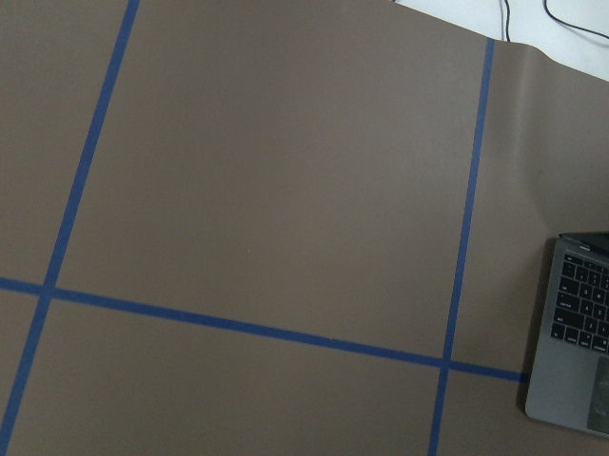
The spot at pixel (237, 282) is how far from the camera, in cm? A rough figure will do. 44 cm
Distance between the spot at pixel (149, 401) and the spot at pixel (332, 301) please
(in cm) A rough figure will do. 20 cm
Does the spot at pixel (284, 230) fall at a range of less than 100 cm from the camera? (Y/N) Y
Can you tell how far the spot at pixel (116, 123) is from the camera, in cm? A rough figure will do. 43 cm
